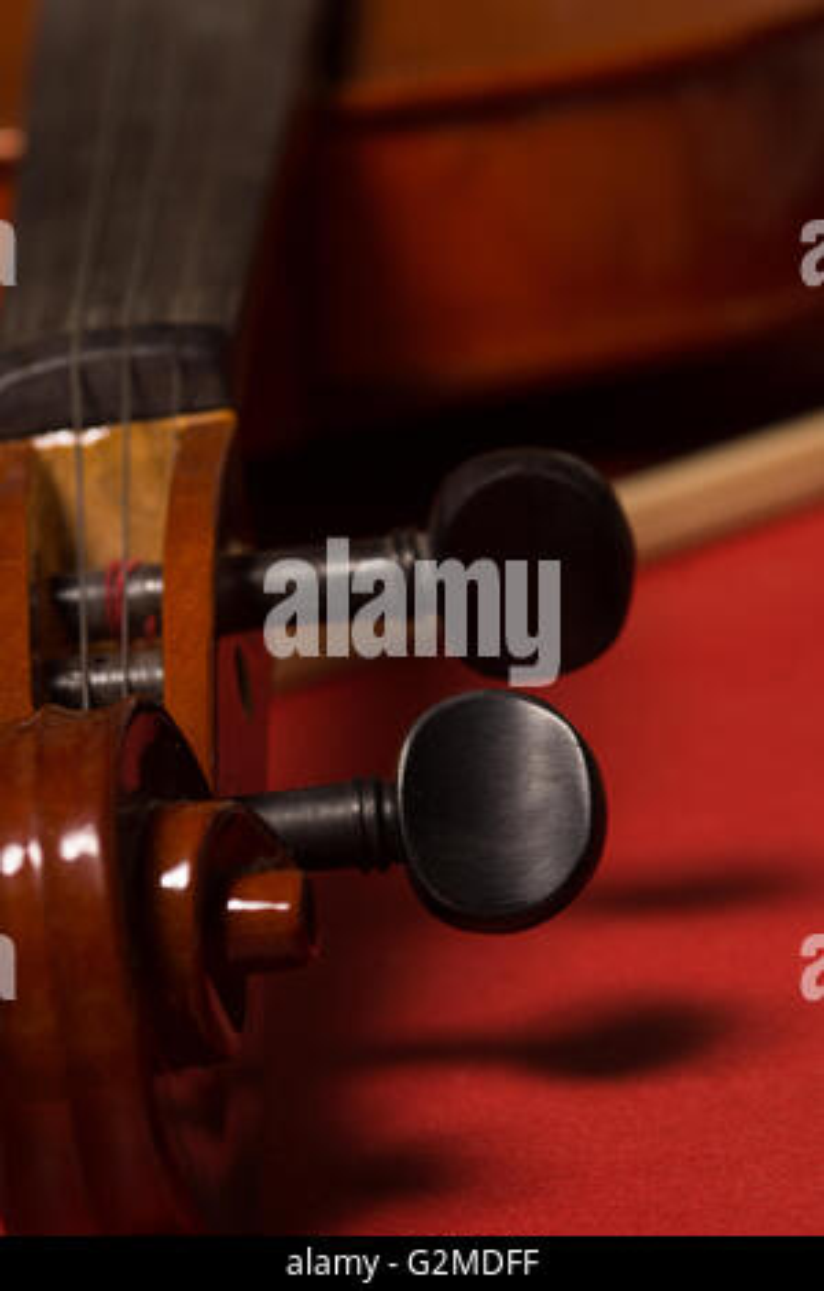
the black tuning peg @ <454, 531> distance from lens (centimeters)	26.7
